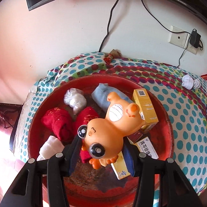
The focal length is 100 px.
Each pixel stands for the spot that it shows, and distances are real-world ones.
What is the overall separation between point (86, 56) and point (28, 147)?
361 mm

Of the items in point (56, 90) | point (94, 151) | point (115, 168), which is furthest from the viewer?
point (56, 90)

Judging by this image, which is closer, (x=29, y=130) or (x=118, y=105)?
(x=118, y=105)

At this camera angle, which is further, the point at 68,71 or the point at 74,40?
the point at 74,40

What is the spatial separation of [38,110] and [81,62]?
0.741 feet

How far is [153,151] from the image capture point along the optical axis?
0.149 metres

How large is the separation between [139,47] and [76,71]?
276 millimetres

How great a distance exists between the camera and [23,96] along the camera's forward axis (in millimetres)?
747

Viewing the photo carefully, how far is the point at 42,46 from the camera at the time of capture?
0.357m

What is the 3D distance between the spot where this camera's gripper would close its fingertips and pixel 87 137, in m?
0.034

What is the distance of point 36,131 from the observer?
18.7 centimetres

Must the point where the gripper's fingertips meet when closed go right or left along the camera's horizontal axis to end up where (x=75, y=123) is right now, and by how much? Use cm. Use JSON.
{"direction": "left", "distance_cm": 5.4}

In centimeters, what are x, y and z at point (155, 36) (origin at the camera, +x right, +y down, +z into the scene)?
(20.9, -27.0, 28.0)

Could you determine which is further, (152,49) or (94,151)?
(152,49)

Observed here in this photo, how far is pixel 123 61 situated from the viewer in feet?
1.202

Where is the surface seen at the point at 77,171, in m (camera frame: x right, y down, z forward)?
(-0.052, 0.138, 0.158)

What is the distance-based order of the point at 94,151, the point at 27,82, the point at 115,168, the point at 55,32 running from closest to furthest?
the point at 94,151
the point at 115,168
the point at 55,32
the point at 27,82

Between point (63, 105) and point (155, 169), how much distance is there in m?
0.251

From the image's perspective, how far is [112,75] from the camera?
259 millimetres

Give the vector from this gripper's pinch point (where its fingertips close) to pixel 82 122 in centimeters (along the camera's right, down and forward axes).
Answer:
(-3.5, -1.0, 4.5)

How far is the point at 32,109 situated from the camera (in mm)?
432

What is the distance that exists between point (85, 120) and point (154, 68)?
34.4 cm

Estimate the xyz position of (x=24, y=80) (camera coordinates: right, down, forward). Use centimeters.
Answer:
(-60.4, -19.0, 56.0)

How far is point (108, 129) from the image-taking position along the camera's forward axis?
0.098 meters

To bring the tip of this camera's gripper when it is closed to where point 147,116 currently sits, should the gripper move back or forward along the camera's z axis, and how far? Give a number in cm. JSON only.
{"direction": "forward", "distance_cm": 4.3}

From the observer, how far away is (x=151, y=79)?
1.003 feet

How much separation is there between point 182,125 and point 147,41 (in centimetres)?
33.1
